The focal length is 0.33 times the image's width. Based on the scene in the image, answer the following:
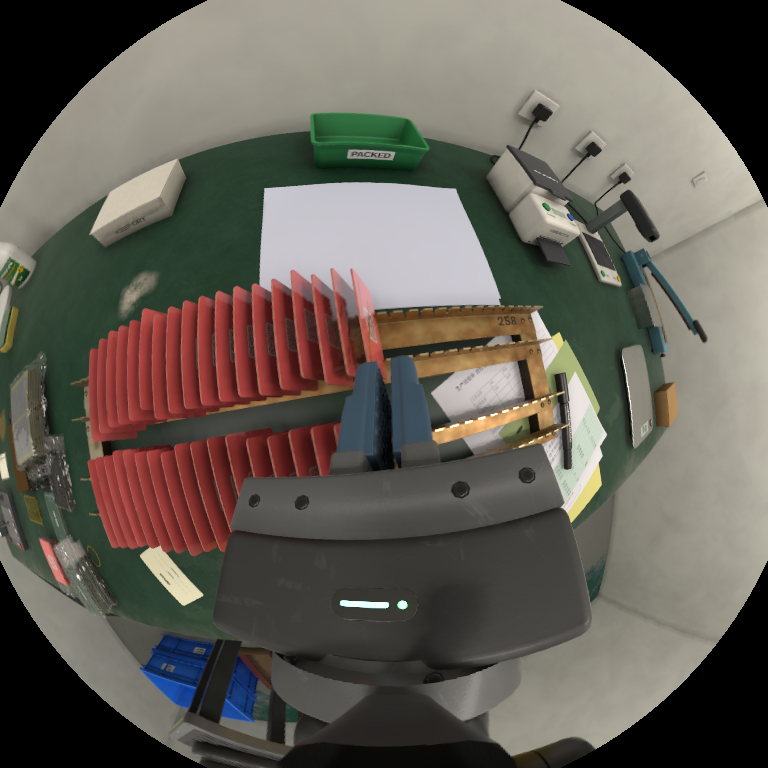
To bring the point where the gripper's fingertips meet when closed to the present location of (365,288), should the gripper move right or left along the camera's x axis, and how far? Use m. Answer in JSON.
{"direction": "left", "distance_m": 0.020}

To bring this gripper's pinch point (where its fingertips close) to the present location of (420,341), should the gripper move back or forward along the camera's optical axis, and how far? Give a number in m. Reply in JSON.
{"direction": "forward", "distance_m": 0.119}

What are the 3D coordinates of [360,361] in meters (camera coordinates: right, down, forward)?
(-0.019, -0.018, 0.203)

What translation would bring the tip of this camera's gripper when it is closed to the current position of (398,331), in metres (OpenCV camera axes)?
(0.010, -0.054, 0.115)

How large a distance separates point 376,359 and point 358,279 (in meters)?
0.068

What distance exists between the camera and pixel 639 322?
0.424m

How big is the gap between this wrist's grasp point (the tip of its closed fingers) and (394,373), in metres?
0.023

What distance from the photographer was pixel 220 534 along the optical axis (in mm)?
138

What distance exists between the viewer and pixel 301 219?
26.2 cm

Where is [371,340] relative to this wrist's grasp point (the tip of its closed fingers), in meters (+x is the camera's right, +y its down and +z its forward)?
(-0.014, -0.036, 0.064)

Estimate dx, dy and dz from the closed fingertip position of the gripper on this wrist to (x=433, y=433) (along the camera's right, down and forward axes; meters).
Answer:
(0.044, 0.046, 0.109)

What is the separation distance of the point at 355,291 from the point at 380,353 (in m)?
0.060

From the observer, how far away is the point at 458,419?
27.1cm

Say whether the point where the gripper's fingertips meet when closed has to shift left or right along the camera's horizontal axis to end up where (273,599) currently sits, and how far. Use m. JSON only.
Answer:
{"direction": "left", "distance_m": 0.031}

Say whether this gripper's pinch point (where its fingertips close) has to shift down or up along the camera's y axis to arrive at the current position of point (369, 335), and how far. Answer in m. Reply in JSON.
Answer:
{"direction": "up", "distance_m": 0.039}

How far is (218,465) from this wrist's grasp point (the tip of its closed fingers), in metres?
0.133

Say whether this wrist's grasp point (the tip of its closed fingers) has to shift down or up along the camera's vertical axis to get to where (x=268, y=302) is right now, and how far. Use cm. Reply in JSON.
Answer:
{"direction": "up", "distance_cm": 6.7}

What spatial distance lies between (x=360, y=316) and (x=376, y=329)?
0.047 metres

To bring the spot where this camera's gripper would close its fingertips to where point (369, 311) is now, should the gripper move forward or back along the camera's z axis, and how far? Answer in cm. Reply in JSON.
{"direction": "forward", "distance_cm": 7.9}

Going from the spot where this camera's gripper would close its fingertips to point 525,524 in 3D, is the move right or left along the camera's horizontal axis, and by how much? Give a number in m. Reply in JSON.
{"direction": "right", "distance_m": 0.028}
